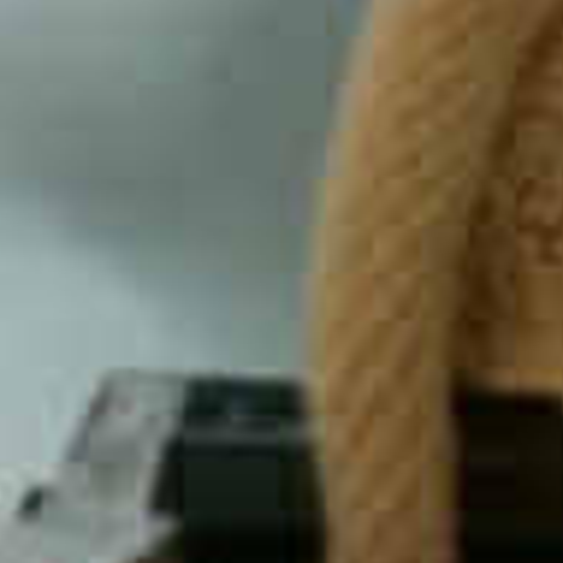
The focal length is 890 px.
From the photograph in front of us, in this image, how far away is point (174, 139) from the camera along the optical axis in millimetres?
104

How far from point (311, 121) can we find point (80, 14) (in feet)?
0.090

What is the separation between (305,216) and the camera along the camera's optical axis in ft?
0.342

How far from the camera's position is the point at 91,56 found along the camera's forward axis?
0.337 ft

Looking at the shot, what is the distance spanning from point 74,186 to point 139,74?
1.5cm

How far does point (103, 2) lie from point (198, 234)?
0.027 m

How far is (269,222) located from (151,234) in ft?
0.046

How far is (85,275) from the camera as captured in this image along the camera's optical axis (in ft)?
0.357

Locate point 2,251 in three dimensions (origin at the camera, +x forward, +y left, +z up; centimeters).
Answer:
(10.9, 3.3, 0.3)

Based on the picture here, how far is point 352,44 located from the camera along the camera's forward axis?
0.325ft

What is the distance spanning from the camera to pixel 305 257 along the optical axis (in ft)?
0.345

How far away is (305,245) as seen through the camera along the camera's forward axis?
105mm

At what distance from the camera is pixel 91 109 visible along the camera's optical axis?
0.342 feet

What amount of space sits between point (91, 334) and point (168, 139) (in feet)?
0.084

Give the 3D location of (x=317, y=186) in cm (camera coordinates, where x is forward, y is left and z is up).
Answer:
(10.3, -0.4, 1.1)

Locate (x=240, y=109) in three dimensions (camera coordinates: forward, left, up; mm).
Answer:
(102, 5, 19)

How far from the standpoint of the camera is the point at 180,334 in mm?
108
